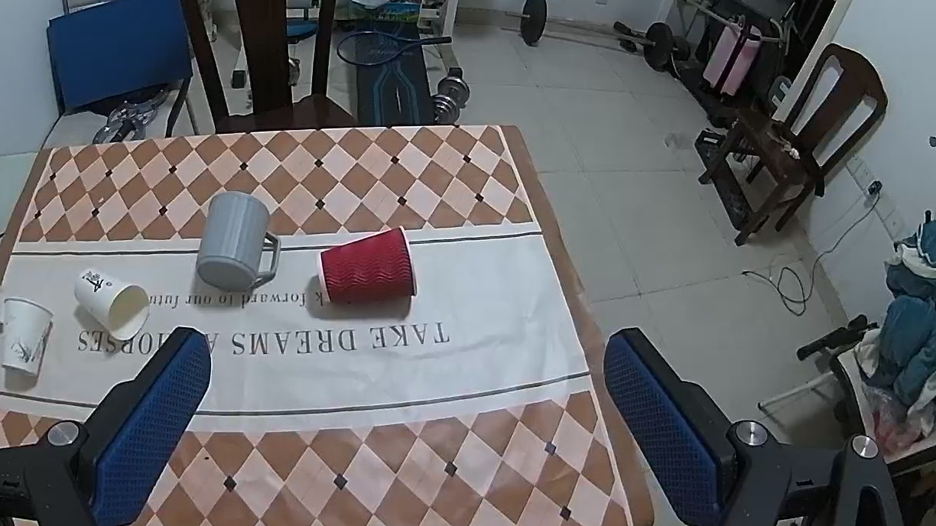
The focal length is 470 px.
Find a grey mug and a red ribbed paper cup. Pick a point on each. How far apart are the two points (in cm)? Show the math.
Grey mug: pixel (235, 239), depth ≈ 53.2 cm
Red ribbed paper cup: pixel (368, 266), depth ≈ 53.4 cm
Offset in the image plane ≈ 16.1 cm
Depth offset = 53.4 - 53.2 = 0.2 cm
Total distance = √(offset in the image plane² + depth offset²) = √(16.1² + 0.2²) = 16.1 cm
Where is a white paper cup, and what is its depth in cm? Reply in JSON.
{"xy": [112, 300], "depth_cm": 45.7}
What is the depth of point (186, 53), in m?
1.244
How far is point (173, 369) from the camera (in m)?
0.095
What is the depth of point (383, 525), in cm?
40.2
